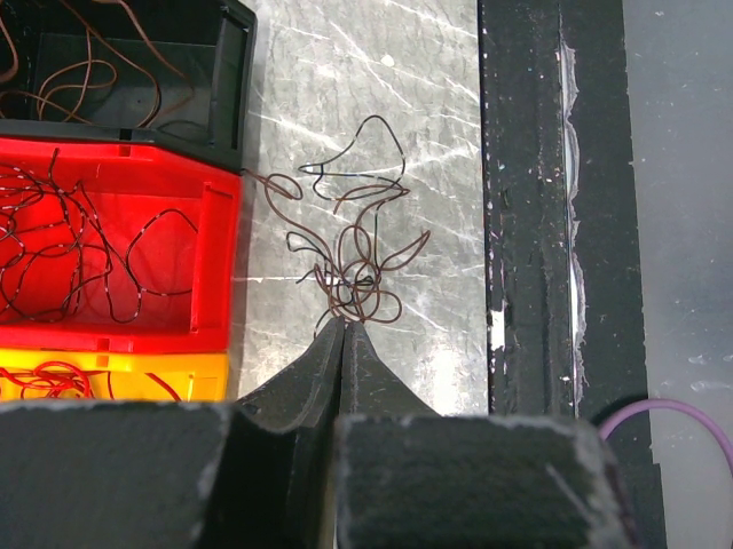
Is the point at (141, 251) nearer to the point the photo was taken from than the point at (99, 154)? No.
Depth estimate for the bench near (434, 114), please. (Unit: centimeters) 34.9 cm.
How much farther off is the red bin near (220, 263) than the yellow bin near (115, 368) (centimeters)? 4.8 cm.
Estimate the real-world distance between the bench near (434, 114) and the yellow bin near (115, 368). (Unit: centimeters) 28.2 cm.
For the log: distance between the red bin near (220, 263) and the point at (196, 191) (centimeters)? 5.9 cm.
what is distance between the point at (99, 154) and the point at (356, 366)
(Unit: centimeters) 23.7 cm.
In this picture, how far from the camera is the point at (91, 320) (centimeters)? 32.1 cm.
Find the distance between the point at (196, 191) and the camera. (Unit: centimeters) 31.5 cm.
